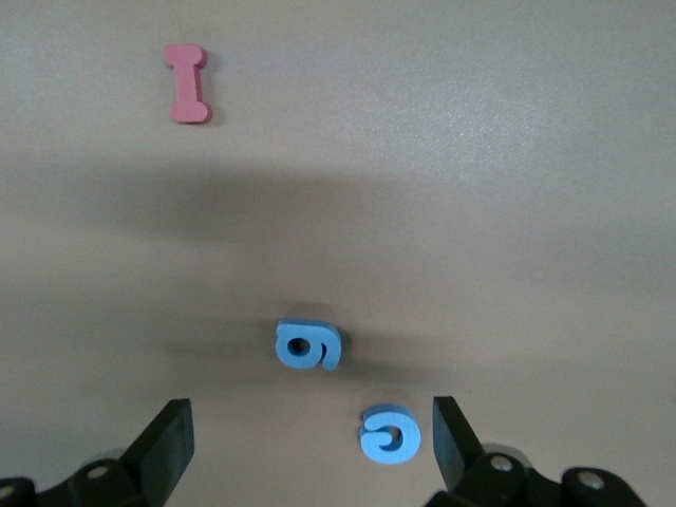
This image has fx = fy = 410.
- From this vantage point, how far off is the surface at (643,227)? Reply in plain English.
- Approximately 7.5 inches.
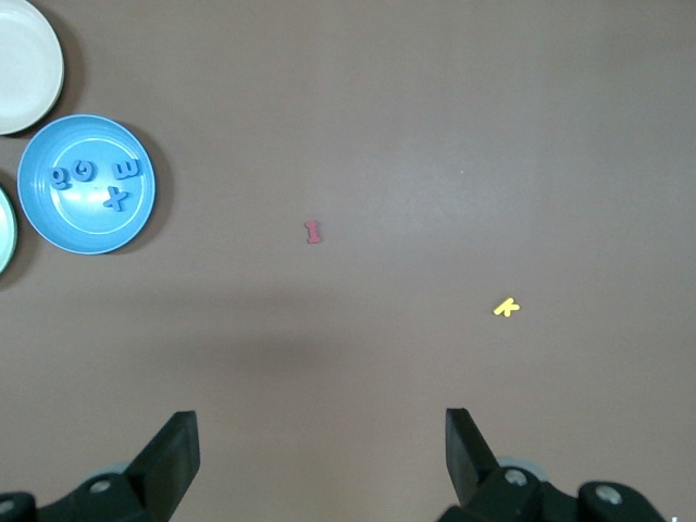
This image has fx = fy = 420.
- From this vantage point, how far off is the surface at (169,201)? Reply in plain English.
- Approximately 24.4 inches.
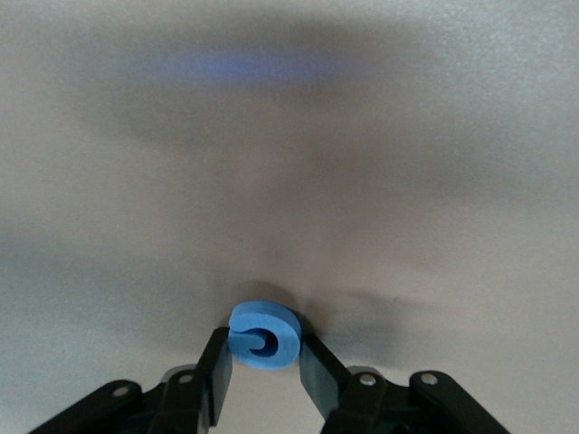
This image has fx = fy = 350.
- From this vantage point, how far off is the surface at (355,131)? Reply in plain English.
- Approximately 4.2 inches.
